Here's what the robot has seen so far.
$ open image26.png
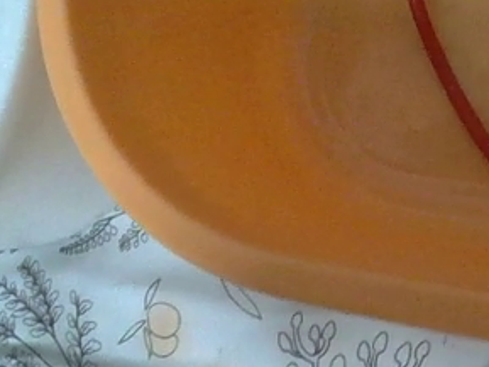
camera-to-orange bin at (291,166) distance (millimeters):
140
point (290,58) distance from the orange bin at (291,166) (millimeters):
27
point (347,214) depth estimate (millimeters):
133
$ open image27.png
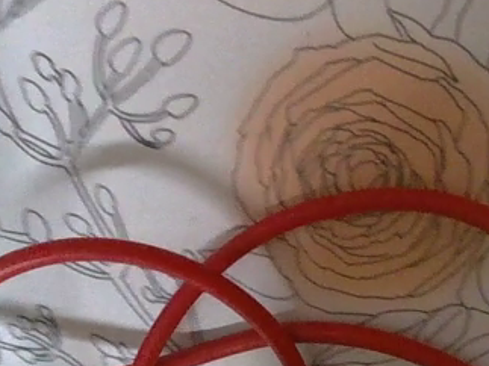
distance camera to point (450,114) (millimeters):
78
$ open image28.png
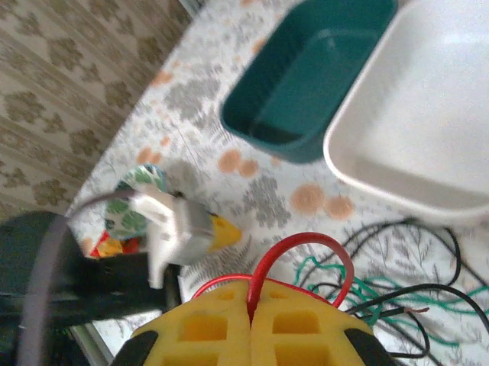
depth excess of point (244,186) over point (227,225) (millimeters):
73
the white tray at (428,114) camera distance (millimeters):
326
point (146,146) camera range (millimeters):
592
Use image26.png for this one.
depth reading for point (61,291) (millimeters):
179
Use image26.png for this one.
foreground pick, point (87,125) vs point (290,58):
point (87,125)
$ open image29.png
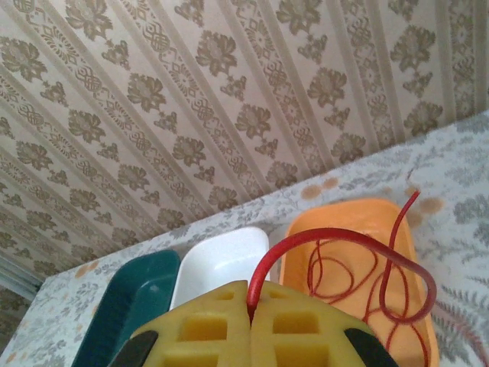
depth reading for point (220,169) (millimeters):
616
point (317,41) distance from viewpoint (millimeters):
463
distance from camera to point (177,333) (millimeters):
64
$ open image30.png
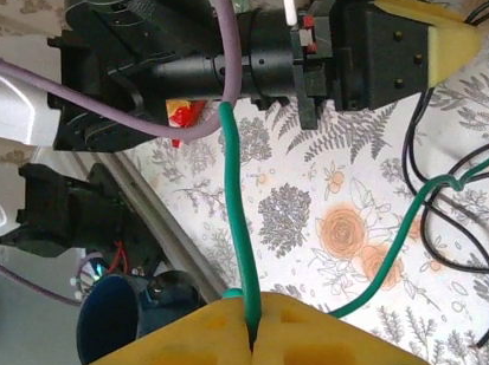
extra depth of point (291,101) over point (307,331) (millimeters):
340
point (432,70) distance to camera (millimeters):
245
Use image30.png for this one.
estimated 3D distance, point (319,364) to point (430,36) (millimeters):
210
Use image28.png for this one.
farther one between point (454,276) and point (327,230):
point (327,230)
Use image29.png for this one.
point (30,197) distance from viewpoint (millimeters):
659
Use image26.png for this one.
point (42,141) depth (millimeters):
119
